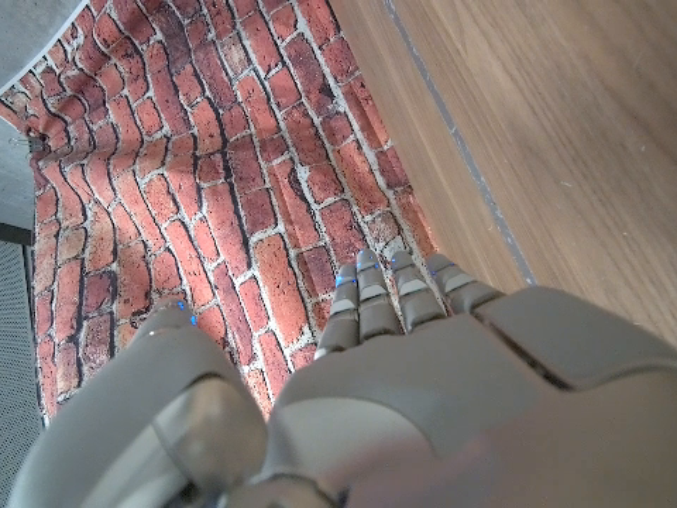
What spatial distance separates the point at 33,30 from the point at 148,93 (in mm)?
287

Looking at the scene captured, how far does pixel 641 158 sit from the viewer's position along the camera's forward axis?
0.145 m

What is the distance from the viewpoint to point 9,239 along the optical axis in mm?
1222

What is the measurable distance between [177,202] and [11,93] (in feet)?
2.122

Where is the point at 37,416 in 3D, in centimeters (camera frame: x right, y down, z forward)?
(-109.8, 54.6, 108.6)

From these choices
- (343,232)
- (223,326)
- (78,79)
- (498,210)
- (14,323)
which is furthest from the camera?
(14,323)

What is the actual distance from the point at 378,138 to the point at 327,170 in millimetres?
120

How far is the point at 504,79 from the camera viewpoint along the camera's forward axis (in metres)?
0.218

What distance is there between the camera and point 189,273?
65.1cm

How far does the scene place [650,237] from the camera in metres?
0.155

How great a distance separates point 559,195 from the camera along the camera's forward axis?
208 mm

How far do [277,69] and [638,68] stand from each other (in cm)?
73.3

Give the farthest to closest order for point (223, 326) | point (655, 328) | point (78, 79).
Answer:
point (78, 79) → point (223, 326) → point (655, 328)

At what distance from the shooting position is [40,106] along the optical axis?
805 millimetres

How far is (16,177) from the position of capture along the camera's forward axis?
1.072 m

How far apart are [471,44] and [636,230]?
16.1cm

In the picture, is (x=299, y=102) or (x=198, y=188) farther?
(x=299, y=102)

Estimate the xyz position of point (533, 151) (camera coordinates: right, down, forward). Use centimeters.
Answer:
(12.9, -6.2, 21.6)

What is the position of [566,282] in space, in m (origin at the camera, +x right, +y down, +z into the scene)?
(0.166, 0.020, 0.236)

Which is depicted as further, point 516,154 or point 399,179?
point 399,179

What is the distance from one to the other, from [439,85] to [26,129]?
1.077m

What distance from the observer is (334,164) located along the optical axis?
2.072 feet

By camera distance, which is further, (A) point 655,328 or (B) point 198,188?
(B) point 198,188
